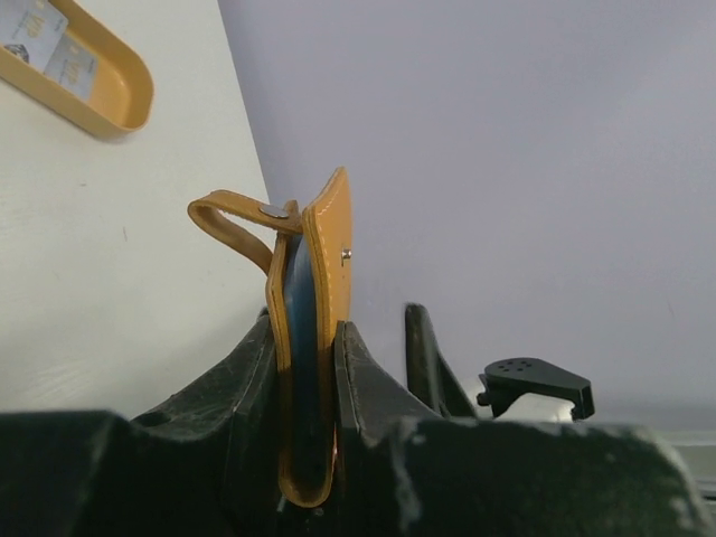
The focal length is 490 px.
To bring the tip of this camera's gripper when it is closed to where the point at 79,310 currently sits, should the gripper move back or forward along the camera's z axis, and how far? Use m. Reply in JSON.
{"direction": "forward", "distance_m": 0.312}

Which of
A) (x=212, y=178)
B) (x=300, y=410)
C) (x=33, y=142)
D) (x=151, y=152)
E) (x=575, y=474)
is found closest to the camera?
(x=575, y=474)

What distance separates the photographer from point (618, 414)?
795 millimetres

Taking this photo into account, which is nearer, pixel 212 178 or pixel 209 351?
pixel 209 351

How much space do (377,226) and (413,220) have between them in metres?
0.060

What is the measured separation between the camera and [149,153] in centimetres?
57.3

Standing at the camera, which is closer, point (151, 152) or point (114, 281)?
point (114, 281)

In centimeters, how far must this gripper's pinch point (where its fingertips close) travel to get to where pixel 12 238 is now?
39.8

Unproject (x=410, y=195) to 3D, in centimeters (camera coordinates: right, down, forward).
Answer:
(7.9, -11.3, 76.0)

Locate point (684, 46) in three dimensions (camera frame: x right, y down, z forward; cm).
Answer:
(38.7, -26.4, 59.9)

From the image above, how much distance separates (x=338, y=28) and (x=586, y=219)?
45.6 centimetres

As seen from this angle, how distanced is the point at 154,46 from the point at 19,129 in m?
0.241

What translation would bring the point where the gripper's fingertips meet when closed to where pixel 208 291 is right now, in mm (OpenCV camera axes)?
(-185, 12, 482)

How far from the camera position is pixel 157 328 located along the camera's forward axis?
1.782ft

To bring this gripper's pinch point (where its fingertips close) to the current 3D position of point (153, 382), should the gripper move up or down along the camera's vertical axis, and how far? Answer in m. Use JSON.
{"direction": "down", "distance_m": 0.109}

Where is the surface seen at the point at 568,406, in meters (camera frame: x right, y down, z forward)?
(0.184, 0.121, 0.434)

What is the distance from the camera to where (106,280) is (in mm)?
494

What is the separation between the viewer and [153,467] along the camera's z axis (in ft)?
0.133

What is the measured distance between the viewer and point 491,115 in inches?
27.08

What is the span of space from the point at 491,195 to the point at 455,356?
0.279m

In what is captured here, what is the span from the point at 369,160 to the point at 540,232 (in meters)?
0.277

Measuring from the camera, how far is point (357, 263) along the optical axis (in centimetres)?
82.6

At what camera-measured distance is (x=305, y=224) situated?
0.126 m

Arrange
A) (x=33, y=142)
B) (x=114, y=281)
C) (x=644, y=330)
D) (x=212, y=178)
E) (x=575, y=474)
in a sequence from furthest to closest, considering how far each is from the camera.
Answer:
(x=644, y=330)
(x=212, y=178)
(x=114, y=281)
(x=33, y=142)
(x=575, y=474)

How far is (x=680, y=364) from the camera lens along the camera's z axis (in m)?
0.744

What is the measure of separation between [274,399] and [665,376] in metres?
0.829
